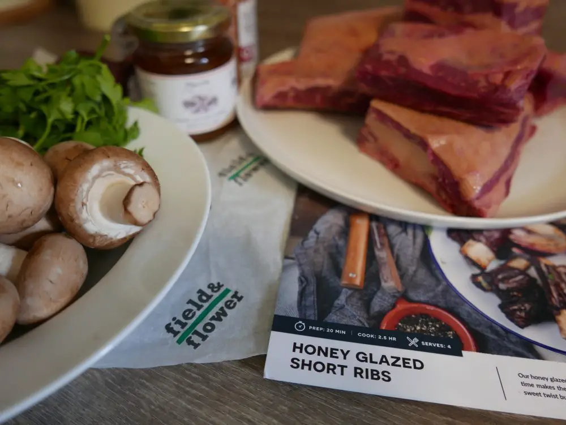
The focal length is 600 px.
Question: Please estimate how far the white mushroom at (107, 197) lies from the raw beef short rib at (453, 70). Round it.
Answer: 23 cm

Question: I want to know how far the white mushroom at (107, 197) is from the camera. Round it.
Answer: 29 cm

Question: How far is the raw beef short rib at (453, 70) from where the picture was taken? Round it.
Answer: 38 cm

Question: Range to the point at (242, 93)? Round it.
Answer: 46 cm

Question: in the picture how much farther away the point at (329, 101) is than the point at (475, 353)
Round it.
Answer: 15 cm

